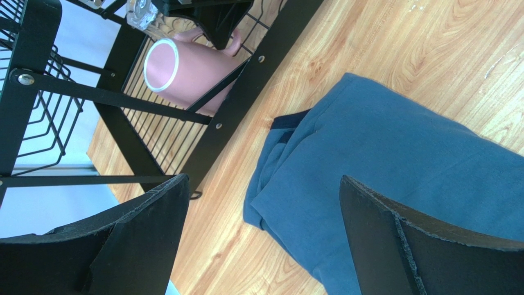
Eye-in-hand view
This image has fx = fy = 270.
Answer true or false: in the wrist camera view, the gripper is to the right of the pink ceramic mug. true
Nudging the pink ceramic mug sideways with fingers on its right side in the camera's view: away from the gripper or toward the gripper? away from the gripper
